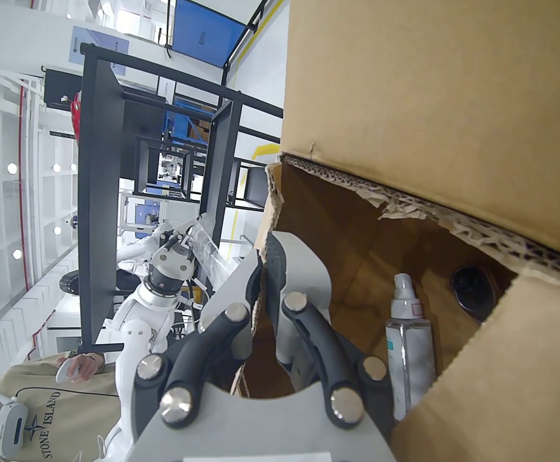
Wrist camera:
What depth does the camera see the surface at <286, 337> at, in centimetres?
8.0 cm.
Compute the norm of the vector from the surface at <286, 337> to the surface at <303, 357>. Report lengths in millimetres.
9 mm.
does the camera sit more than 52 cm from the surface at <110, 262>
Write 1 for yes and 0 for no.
1
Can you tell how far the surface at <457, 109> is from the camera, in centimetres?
7.0 cm.
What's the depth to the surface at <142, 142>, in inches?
52.2 in.
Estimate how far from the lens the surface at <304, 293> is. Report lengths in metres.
0.086 m.
